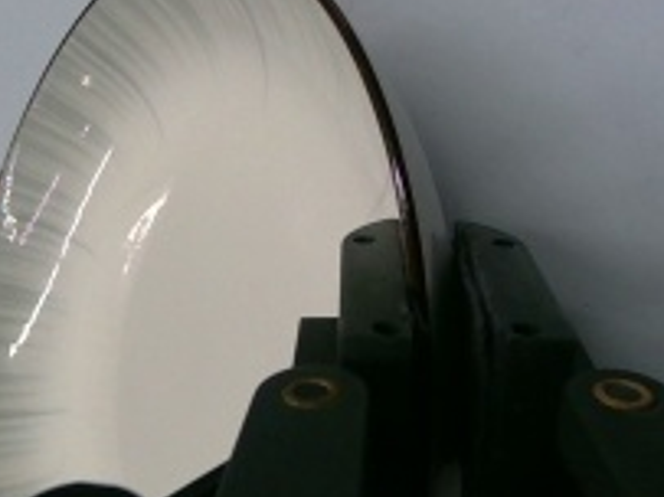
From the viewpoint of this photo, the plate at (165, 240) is 19.2 centimeters away.
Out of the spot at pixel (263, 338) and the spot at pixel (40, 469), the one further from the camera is the spot at pixel (40, 469).
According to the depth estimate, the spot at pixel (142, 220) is 19.8 centimeters from the camera.
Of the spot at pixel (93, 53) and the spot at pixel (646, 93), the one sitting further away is the spot at pixel (93, 53).
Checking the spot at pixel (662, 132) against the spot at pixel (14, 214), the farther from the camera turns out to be the spot at pixel (14, 214).
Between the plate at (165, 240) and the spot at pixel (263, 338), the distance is 4.9 centimeters.
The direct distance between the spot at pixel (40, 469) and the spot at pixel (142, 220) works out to 7.3 centimeters.
